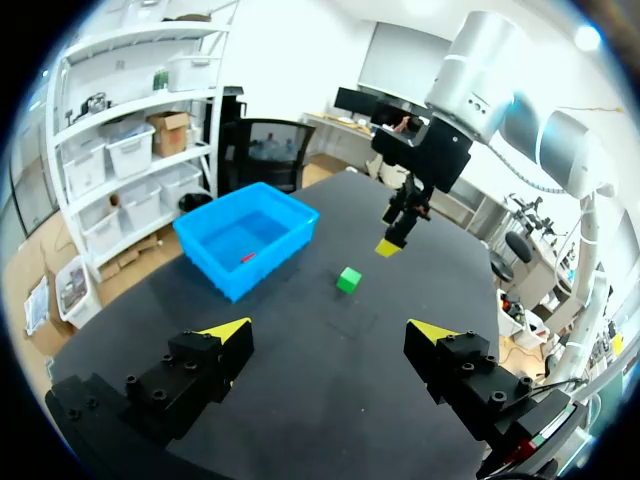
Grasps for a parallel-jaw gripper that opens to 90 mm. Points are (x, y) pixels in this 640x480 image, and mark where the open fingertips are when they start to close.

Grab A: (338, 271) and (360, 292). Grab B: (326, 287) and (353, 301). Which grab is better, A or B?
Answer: A

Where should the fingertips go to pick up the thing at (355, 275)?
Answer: [[335, 276], [359, 290]]

